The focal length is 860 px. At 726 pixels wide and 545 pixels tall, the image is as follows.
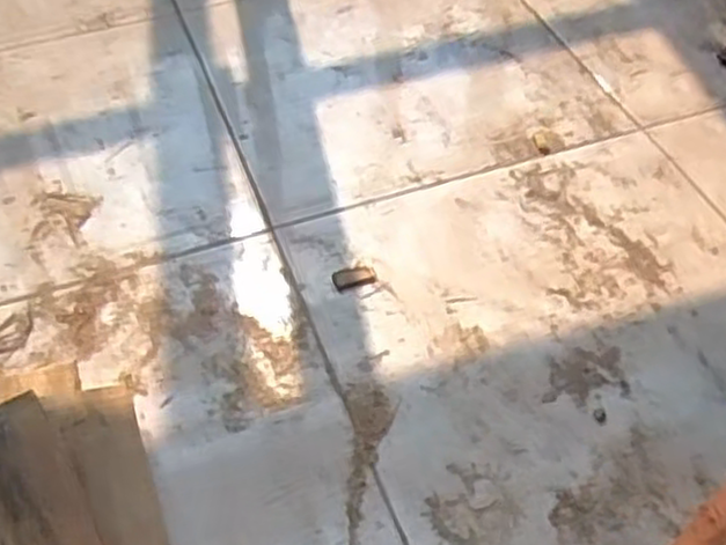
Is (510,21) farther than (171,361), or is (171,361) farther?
(510,21)

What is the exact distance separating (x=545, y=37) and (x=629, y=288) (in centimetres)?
38.1

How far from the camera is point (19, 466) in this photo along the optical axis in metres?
0.552

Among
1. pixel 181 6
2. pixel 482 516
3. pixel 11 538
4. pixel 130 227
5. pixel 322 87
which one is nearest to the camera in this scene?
pixel 11 538

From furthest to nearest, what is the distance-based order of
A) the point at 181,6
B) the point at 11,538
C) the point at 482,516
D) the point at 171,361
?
the point at 181,6 > the point at 171,361 > the point at 482,516 > the point at 11,538

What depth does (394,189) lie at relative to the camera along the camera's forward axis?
837 millimetres

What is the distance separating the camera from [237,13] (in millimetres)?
1060

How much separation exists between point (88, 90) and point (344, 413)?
1.676 ft

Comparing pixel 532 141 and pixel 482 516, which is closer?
pixel 482 516

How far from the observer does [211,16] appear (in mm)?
1053

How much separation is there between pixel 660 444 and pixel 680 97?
441 millimetres

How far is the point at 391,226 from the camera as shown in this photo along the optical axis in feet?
2.637

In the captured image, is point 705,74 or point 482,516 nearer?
point 482,516

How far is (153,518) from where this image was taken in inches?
23.84

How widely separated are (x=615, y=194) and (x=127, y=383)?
1.583ft

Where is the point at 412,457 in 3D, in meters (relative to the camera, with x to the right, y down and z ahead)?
(0.037, 0.139, 0.647)

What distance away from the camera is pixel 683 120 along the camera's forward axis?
906 millimetres

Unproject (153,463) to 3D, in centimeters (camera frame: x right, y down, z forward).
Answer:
(-15.6, 14.2, 63.6)

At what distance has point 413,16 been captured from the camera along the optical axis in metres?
1.044

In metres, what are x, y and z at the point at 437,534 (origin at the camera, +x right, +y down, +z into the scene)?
(0.052, 0.184, 0.605)

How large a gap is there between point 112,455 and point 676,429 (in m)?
0.426

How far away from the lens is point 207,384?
27.22 inches

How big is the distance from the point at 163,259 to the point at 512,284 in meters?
0.313
